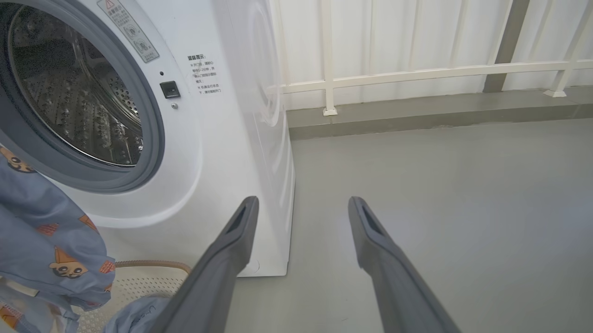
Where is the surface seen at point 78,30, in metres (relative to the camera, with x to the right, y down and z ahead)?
(-0.263, -0.164, 0.260)

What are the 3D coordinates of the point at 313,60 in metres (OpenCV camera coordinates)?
(0.080, -0.481, 1.038)

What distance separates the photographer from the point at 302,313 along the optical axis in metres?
0.465

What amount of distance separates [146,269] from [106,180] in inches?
7.94

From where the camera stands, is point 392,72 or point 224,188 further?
point 392,72

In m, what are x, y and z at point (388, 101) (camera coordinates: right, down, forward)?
(0.491, -0.341, 1.209)

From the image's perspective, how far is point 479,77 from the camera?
1124 millimetres

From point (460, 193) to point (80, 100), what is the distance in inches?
43.16

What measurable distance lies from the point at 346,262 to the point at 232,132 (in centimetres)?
42.0

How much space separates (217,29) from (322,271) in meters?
0.515

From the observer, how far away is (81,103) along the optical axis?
1.881ft

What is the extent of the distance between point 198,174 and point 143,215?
0.186m

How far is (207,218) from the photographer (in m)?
0.418

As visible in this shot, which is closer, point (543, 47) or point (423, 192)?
point (423, 192)

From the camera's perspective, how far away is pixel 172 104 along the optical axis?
1.026 feet

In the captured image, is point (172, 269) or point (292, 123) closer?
point (172, 269)

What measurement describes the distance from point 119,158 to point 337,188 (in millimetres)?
633

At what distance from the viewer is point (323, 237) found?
0.621 metres

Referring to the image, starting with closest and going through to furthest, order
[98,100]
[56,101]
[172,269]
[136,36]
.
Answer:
[136,36], [172,269], [56,101], [98,100]

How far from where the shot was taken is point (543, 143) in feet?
2.737

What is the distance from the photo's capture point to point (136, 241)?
466mm

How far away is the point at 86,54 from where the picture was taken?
1.841ft

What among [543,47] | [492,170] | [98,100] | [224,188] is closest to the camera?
[224,188]
